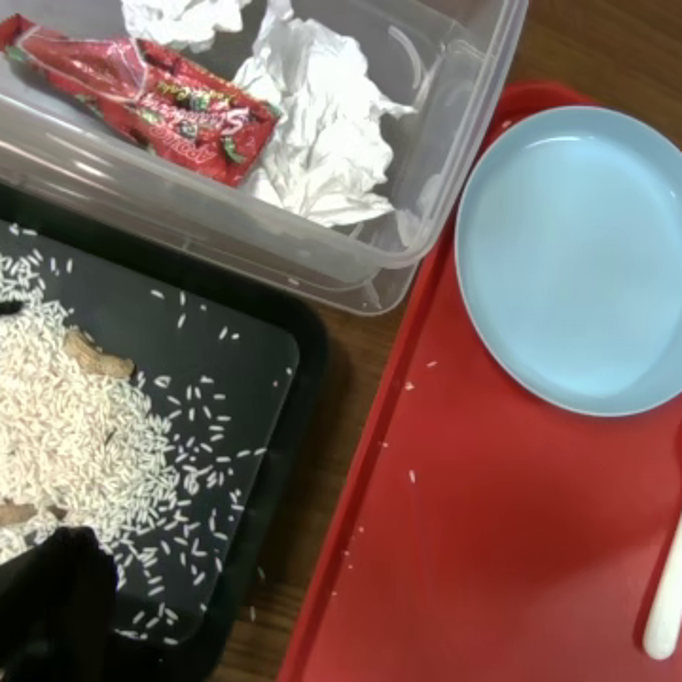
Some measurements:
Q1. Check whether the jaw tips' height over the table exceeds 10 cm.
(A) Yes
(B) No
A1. A

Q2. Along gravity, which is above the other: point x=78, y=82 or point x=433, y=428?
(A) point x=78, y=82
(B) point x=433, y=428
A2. A

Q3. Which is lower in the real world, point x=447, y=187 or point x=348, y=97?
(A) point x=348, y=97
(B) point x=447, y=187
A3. A

